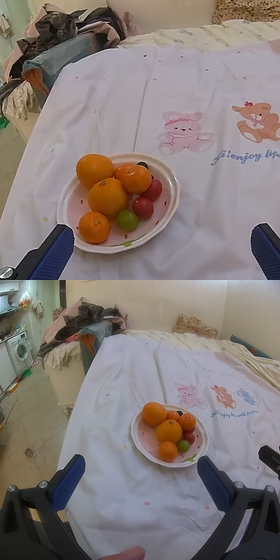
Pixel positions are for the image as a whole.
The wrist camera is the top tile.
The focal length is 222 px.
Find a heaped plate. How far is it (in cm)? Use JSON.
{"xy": [173, 193], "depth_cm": 32.6}
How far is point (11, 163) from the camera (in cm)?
145.7
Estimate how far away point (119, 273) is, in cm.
25.7
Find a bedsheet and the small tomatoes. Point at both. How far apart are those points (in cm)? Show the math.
Bedsheet: pixel (242, 212), depth ≈ 28.5 cm
Small tomatoes: pixel (142, 207), depth ≈ 31.0 cm
Gap in the image plane ≈ 13.9 cm
Depth gap = 31.0 − 28.5 = 2.5 cm
Straight-line distance = √(gap in the image plane² + depth gap²) = √(13.9² + 2.5²) = 14.1 cm
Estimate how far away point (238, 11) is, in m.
1.272
